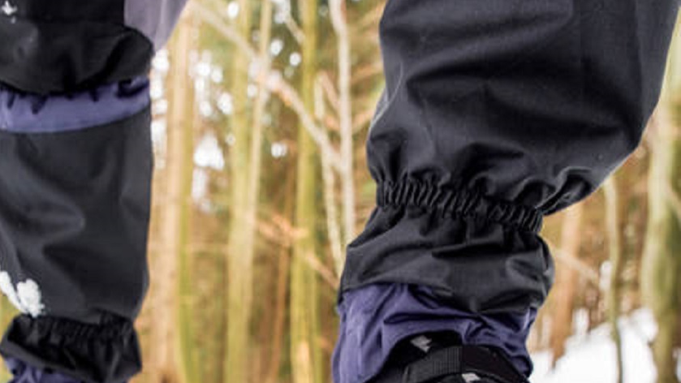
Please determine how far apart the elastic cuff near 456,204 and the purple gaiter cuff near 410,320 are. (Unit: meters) 0.089 metres
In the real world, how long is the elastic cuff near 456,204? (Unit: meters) 0.120 metres
